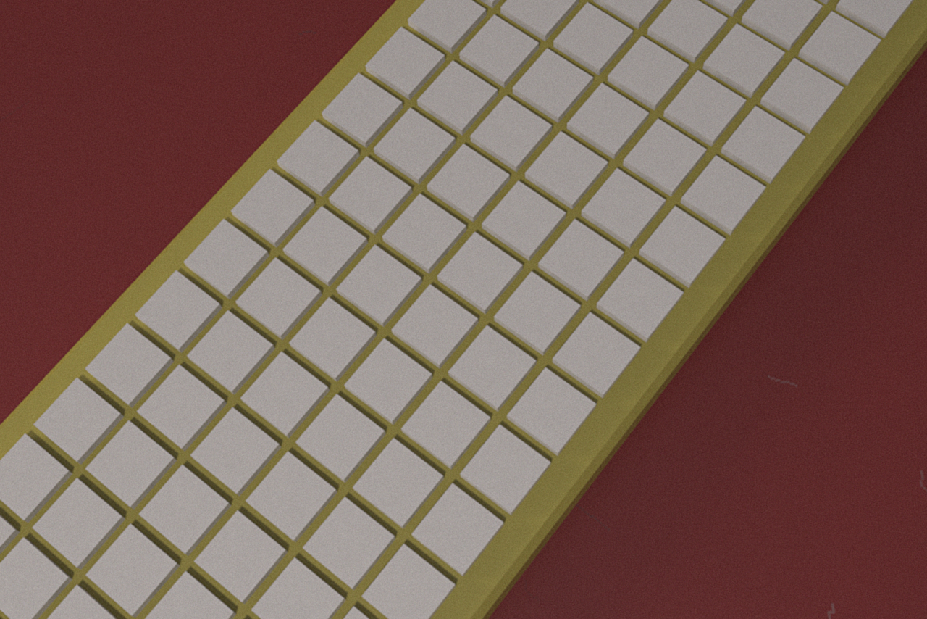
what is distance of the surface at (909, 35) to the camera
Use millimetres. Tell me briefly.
Its depth is about 357 millimeters.
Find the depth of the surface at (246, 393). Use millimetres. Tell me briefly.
It's roughly 326 millimeters from the lens.
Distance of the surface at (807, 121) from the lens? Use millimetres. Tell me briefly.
Close to 346 millimeters.
